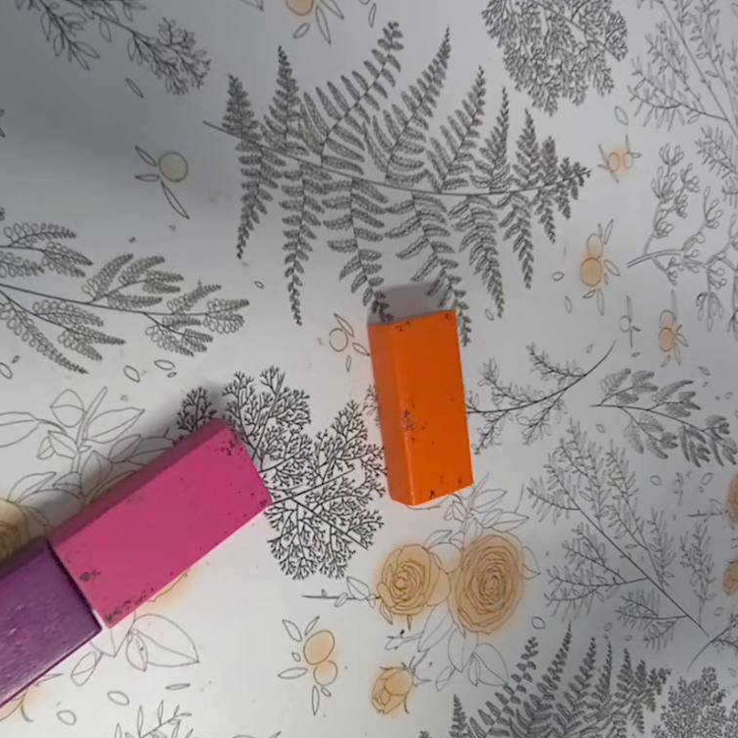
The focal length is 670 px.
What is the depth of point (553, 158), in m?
0.262
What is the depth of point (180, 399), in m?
0.205
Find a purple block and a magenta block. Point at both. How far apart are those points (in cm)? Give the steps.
Purple block: pixel (2, 630), depth: about 17.5 cm
Magenta block: pixel (147, 531), depth: about 19.0 cm
Offset in the image plane: about 4.2 cm
Depth offset = 19.0 - 17.5 = 1.5 cm
Straight-line distance = sqrt(offset in the image plane^2 + depth offset^2) = sqrt(4.2^2 + 1.5^2) = 4.5 cm
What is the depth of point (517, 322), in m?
0.264
